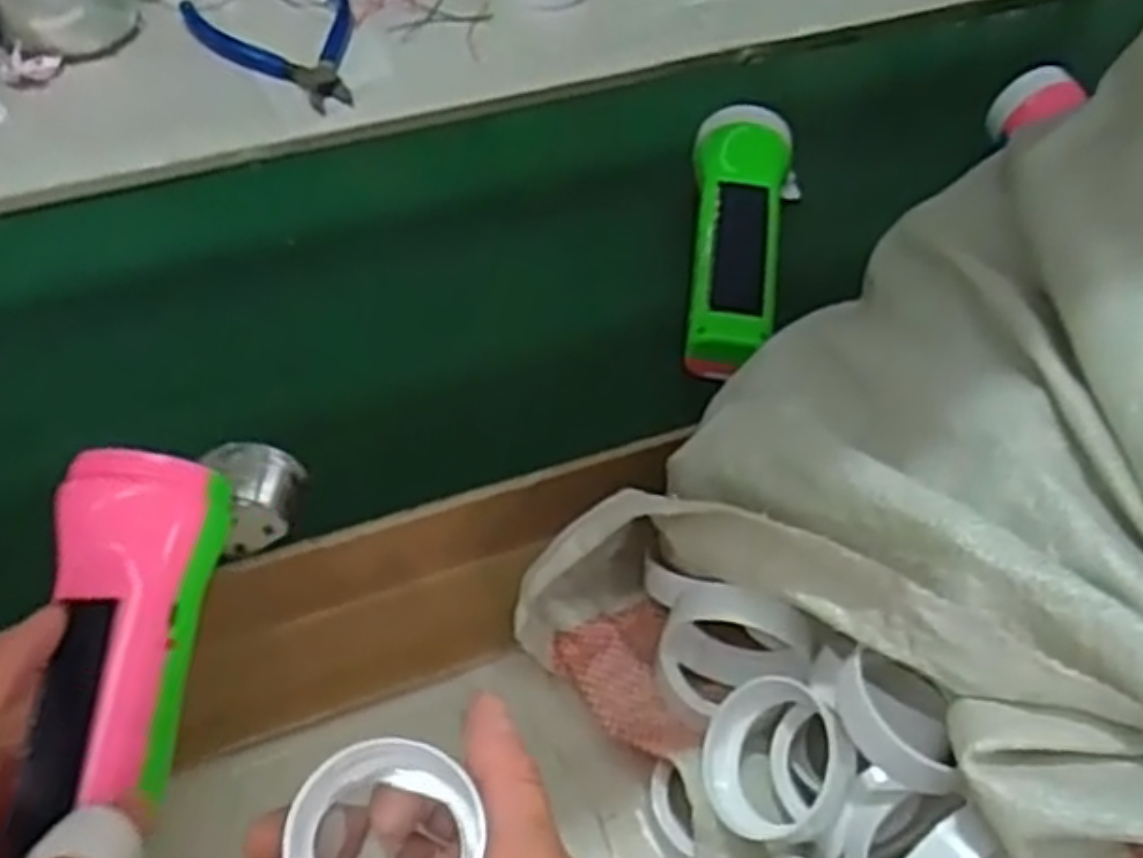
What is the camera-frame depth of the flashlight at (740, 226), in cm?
60.0
